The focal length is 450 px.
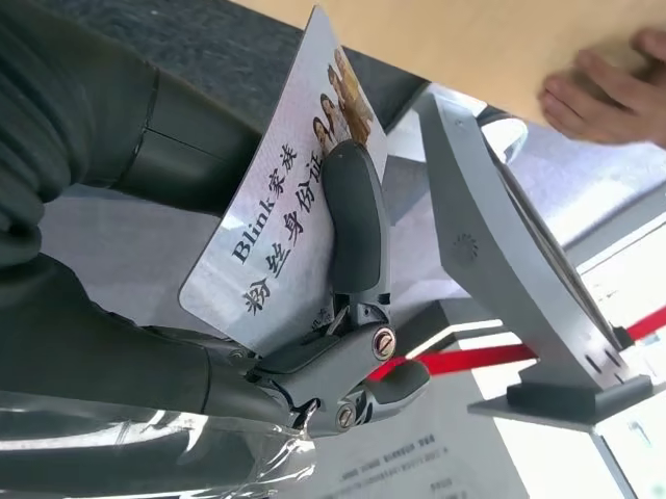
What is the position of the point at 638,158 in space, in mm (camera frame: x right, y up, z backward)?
(1675, 500, -2369)

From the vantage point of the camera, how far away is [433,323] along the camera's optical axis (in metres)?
3.331

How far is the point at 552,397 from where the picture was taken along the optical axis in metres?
1.000

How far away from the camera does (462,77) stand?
34.0 cm

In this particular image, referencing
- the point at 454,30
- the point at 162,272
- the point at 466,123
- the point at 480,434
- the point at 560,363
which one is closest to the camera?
the point at 454,30

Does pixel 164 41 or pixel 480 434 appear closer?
pixel 164 41

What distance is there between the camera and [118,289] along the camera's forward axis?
6.015 feet

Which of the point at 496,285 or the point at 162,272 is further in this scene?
the point at 162,272

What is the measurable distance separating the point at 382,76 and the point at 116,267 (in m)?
1.182

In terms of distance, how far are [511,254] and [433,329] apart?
2.247m

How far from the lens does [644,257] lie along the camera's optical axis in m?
3.165

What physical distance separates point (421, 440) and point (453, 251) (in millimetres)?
2433

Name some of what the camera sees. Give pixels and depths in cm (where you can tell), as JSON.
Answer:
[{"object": "ID card", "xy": [271, 234]}, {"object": "tabletop", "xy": [495, 43], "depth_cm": 32.0}]

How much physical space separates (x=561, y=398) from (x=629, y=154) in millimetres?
1875

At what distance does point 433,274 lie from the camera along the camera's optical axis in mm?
2873

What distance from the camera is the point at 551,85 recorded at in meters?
0.377

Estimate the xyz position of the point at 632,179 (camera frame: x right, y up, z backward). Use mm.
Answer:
(1778, 418, -2568)

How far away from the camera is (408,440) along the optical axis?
3.344m
